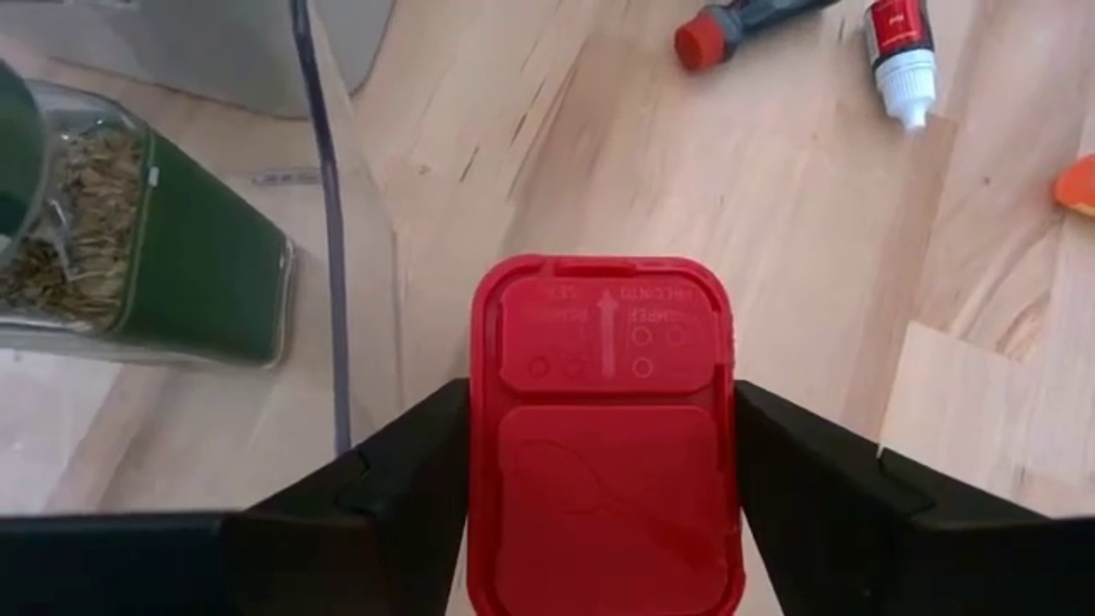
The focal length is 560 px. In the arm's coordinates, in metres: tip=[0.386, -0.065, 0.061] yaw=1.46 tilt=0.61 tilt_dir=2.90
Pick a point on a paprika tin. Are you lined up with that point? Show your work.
Paprika tin: at (601, 435)
Going straight down, the gripper lands at: (603, 409)
Offset right in the picture ~ -0.002 m
Offset up in the picture ~ -0.005 m
Picture right, in the arm's axes = (cos(yaw), sin(yaw)) = (cos(1.46), sin(1.46)) = (0.111, 0.994)
Picture up, in the arm's axes = (-sin(yaw), cos(yaw)) = (-0.994, 0.111)
Move = offset right * picture right + offset up * picture up = -0.002 * (0.111, 0.994) + (-0.005) * (-0.994, 0.111) = (0.005, -0.003) m
Target = tip + move = (0.386, -0.065) + (0.005, -0.003) = (0.391, -0.068) m
Distance to move = sqrt(0.005**2 + (-0.003)**2) = 0.006 m
Lined up (within 0.02 m)? 0.006 < 0.02, so yes
